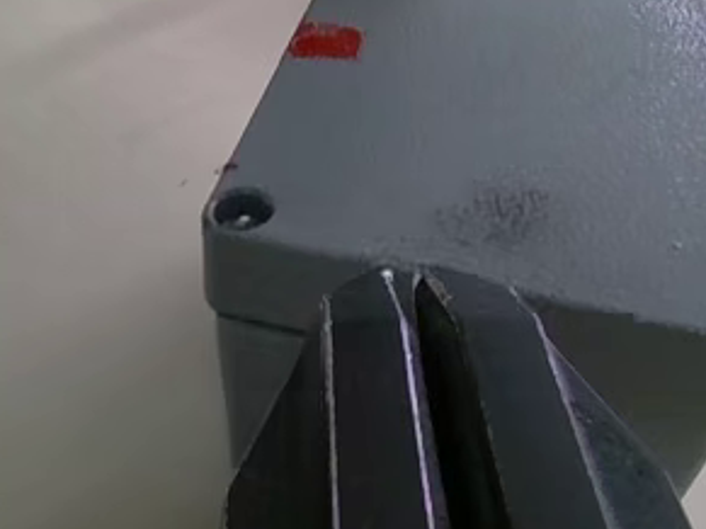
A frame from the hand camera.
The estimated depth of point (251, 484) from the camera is 0.068 m.
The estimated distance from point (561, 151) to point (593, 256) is 0.019 m.
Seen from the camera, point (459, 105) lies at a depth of 0.128 m.
